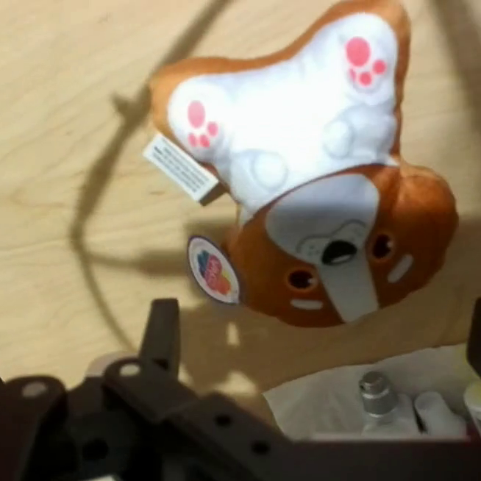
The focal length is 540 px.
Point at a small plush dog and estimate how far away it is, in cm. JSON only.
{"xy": [320, 140], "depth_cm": 19.8}
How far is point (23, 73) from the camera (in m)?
0.264
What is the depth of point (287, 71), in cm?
20.3
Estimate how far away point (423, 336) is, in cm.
30.0
